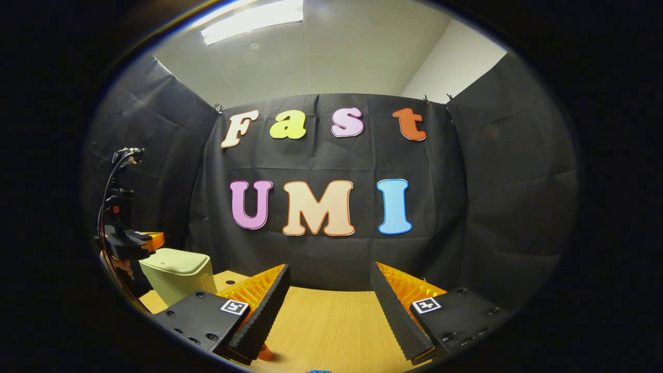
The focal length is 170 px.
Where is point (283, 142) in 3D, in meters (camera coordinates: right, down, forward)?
(-0.249, -0.394, 0.901)

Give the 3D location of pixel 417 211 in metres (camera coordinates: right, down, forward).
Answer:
(0.414, 0.042, 0.704)

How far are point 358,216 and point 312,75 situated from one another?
7.247ft

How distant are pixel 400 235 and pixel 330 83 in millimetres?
2381

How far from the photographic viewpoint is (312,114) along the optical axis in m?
0.958

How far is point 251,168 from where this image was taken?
870mm

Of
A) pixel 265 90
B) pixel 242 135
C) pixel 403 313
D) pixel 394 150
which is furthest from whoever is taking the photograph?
pixel 265 90

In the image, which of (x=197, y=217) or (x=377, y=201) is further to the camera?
(x=197, y=217)

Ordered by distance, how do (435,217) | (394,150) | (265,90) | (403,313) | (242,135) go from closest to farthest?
(403,313)
(435,217)
(394,150)
(242,135)
(265,90)

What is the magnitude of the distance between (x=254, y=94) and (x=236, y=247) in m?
2.378

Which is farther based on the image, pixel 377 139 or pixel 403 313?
pixel 377 139

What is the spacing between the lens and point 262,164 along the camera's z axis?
86.5cm

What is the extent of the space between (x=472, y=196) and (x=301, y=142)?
100.4 centimetres

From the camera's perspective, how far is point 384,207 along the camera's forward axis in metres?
0.727

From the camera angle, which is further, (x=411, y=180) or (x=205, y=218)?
(x=205, y=218)

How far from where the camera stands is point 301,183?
0.805 meters

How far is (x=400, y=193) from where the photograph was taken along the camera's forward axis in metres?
0.730

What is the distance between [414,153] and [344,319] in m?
0.925

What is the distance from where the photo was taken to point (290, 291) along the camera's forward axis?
0.686 meters

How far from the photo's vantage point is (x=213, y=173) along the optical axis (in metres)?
0.925

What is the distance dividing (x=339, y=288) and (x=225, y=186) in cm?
88.1

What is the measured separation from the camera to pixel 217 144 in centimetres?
99.1

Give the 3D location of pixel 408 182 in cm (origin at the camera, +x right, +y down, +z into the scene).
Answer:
(39.1, -11.3, 74.3)
